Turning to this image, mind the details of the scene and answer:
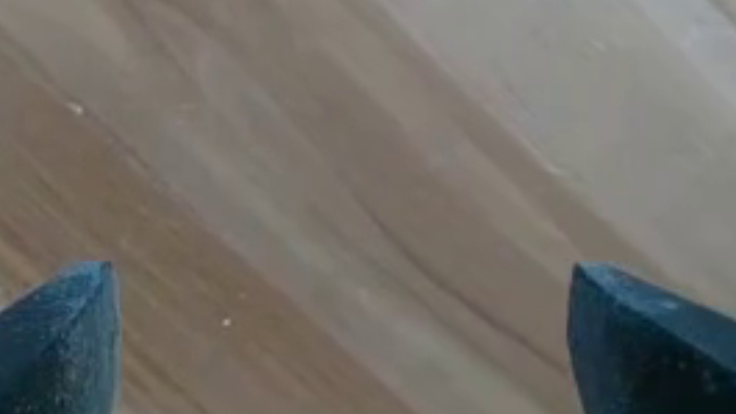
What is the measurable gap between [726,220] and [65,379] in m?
0.146

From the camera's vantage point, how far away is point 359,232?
0.538 feet

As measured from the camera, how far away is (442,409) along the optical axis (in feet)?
0.561

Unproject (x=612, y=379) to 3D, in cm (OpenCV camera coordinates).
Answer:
(2.5, 1.8, 10.0)

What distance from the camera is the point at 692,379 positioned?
0.085 m

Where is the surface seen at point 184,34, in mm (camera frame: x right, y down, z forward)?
(-32, -30, 152)

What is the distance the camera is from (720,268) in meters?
0.189

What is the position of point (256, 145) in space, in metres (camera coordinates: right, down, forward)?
(-0.020, -0.011, 0.157)

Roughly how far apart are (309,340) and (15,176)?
2.30 inches

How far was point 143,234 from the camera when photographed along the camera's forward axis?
15.1cm

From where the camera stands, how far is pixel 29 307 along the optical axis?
9.0 cm

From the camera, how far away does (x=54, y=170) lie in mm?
146

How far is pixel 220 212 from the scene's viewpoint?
15.5cm

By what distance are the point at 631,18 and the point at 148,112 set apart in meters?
0.096

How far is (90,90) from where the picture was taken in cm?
14.7
